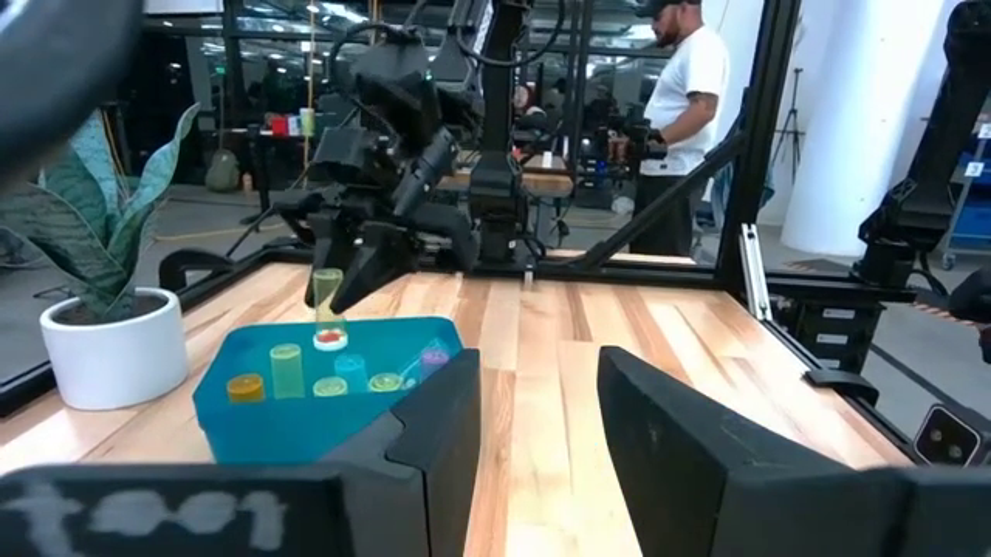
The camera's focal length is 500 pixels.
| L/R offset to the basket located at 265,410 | left: 16.5cm |
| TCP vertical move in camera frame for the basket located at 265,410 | down |
